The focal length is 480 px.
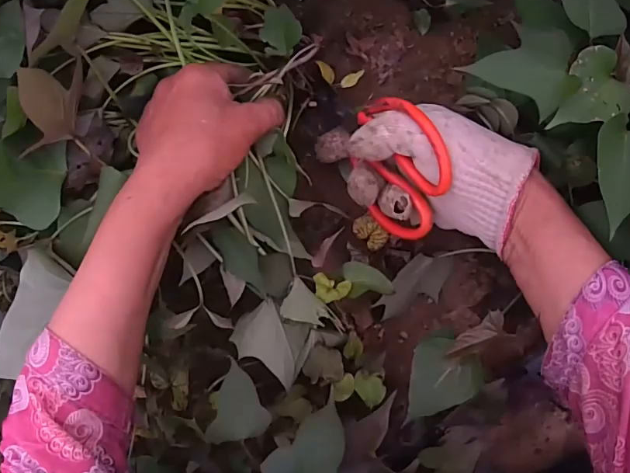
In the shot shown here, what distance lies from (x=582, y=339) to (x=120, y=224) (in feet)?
0.887

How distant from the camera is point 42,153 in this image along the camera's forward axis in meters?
0.291

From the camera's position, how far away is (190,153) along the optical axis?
0.269 meters

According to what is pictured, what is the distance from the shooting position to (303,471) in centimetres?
23.7

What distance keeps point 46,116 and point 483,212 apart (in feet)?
0.912

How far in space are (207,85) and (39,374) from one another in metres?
0.199

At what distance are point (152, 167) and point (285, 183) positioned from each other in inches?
3.80

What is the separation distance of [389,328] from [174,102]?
0.859ft

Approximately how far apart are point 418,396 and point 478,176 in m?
0.160

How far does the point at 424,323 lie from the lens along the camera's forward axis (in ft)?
1.344

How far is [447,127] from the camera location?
275mm

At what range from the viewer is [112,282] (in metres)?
0.248

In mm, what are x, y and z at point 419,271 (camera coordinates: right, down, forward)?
(82, 27, 366)

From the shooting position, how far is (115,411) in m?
0.252

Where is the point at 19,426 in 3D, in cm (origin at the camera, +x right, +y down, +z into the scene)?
(-17.0, 10.5, 21.9)

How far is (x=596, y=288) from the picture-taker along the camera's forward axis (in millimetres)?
233

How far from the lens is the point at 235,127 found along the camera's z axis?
0.287m

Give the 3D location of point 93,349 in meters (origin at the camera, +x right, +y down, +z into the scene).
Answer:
(-0.124, 0.061, 0.241)
